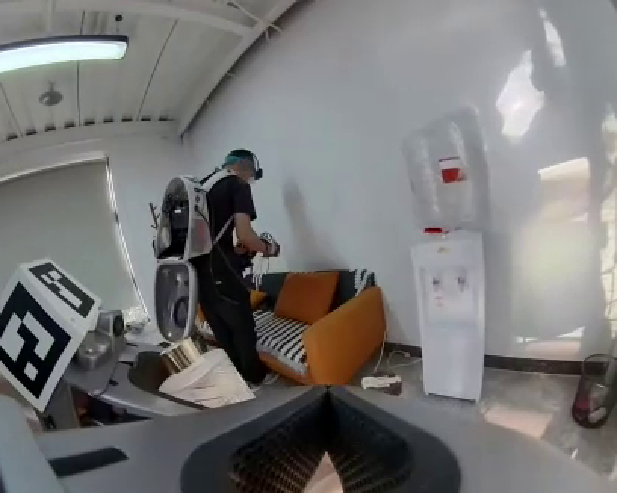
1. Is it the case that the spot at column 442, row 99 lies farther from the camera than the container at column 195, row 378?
yes
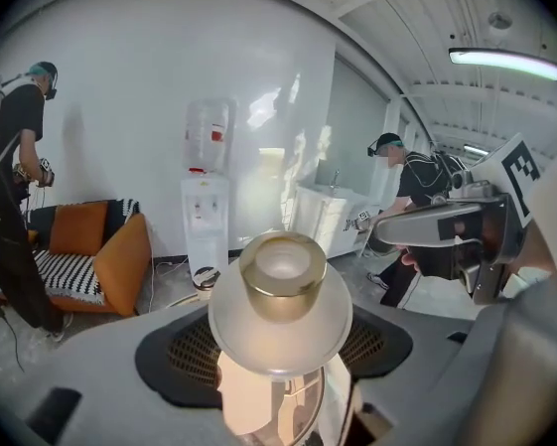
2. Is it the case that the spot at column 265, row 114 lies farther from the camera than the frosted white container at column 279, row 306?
yes
